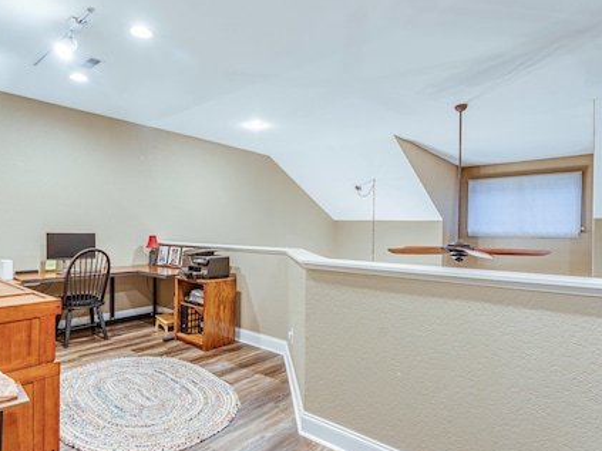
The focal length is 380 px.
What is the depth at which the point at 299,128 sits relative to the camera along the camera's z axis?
4920 mm

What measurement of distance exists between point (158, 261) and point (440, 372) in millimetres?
3759

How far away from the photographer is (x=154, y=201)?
4879mm

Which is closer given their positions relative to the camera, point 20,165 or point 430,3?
point 430,3

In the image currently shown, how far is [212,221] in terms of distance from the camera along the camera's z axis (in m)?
5.74

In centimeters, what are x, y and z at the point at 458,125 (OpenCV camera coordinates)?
(178, -114, 455)

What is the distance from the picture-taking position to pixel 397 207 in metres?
6.32

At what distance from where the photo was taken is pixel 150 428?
2.19 metres

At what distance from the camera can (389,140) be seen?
5.09 m

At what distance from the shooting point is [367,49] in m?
2.78

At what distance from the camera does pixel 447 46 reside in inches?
109

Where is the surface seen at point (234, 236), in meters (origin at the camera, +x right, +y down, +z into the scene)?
(-1.13, 0.19, 6.09)

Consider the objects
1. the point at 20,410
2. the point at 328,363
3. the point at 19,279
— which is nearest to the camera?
the point at 20,410

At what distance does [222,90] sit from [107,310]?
115 inches

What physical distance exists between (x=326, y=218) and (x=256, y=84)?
4.35m

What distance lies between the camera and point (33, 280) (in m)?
3.20

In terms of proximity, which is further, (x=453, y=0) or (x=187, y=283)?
(x=187, y=283)

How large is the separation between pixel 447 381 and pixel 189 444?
4.68 ft

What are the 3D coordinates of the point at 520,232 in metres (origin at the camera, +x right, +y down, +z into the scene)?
(3.19, 0.11, 5.92)

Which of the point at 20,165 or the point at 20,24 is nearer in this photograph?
the point at 20,24

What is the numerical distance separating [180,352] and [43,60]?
9.15ft

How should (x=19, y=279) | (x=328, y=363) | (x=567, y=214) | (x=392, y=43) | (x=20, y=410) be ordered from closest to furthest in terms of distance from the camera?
(x=20, y=410) → (x=328, y=363) → (x=392, y=43) → (x=19, y=279) → (x=567, y=214)

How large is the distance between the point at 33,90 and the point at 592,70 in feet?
16.1
